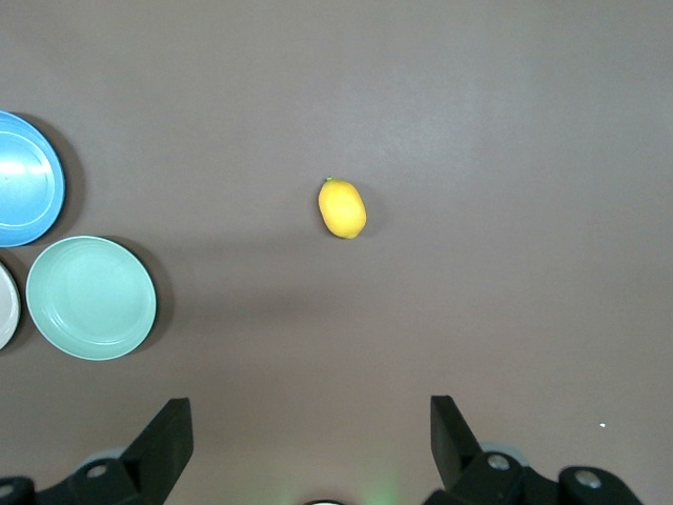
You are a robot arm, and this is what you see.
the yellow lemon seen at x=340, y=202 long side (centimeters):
8.9
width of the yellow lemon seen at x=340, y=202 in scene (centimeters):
5.9
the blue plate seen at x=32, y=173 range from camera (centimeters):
59.4
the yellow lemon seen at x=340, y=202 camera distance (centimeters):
55.8
